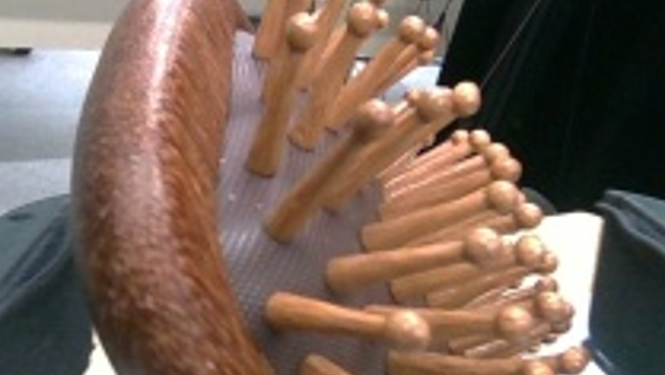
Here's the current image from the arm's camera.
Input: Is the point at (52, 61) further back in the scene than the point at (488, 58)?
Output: yes
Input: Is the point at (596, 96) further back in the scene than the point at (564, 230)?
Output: yes
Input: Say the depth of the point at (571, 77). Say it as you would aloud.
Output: one hundred forty centimetres
